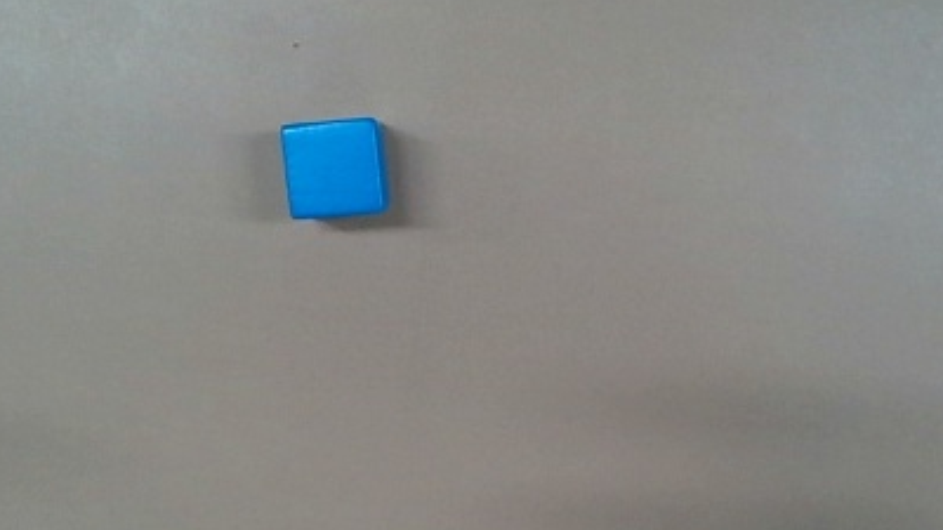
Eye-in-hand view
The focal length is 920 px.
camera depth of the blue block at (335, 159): 475 mm
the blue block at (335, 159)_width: 52 mm
